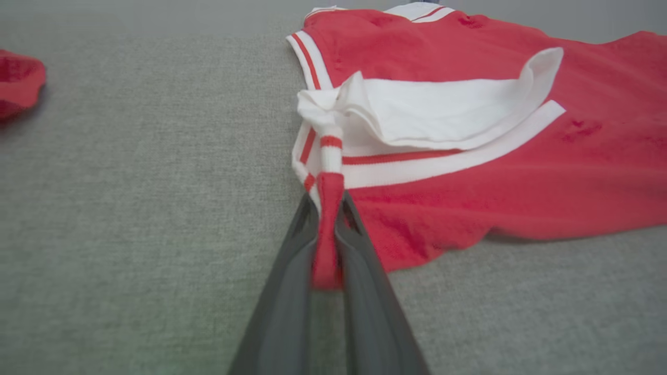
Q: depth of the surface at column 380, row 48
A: Its depth is about 18.0 cm.
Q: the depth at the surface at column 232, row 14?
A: 22.9 cm.
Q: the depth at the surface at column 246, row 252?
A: Its depth is about 9.4 cm.
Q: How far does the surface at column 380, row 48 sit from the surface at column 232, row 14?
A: My estimate is 14.7 cm.
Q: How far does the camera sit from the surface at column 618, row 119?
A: Somewhere near 15.6 cm.
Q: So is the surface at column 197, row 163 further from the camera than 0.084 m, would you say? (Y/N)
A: Y
